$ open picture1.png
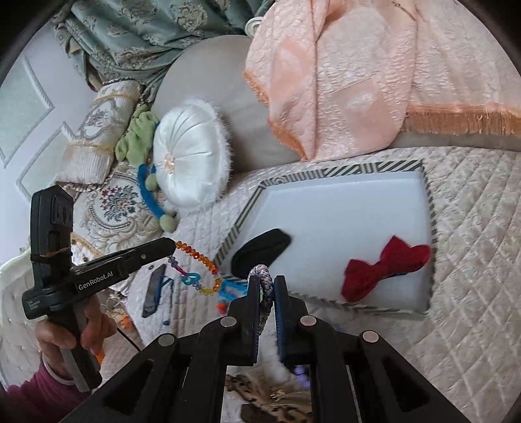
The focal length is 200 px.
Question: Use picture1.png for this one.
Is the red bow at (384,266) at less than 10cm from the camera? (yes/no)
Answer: no

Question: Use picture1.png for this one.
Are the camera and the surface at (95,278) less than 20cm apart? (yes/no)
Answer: yes

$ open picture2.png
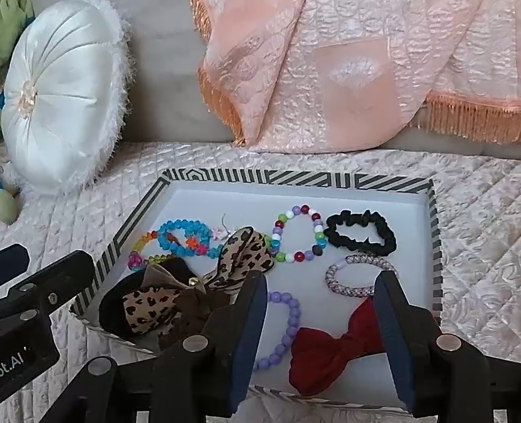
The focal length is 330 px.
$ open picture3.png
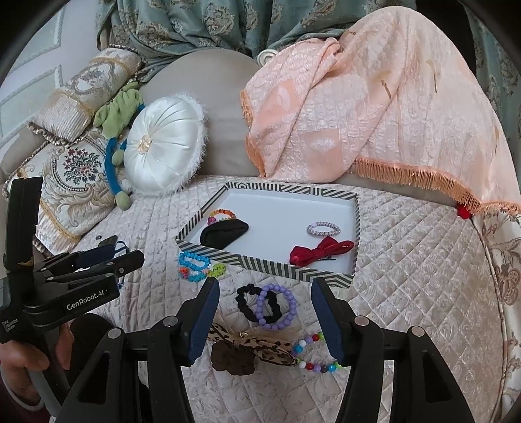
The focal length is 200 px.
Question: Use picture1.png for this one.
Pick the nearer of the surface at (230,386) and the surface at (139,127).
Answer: surface at (230,386)

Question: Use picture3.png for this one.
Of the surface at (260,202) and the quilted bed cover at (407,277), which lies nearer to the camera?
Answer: quilted bed cover at (407,277)

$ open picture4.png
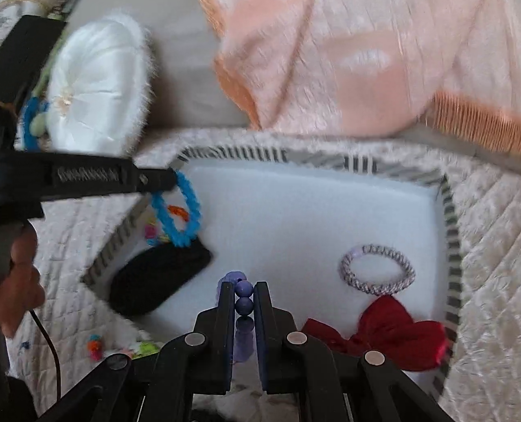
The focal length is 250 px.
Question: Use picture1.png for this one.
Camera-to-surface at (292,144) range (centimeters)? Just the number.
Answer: 45.9

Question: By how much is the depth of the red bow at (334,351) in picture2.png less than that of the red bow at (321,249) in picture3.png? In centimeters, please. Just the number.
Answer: 9.7

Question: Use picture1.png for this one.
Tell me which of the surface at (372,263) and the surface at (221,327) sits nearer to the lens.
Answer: surface at (221,327)

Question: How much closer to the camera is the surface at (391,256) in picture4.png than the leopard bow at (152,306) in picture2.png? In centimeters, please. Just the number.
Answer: 7.2

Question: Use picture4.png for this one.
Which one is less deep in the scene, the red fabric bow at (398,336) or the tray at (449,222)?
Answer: red fabric bow

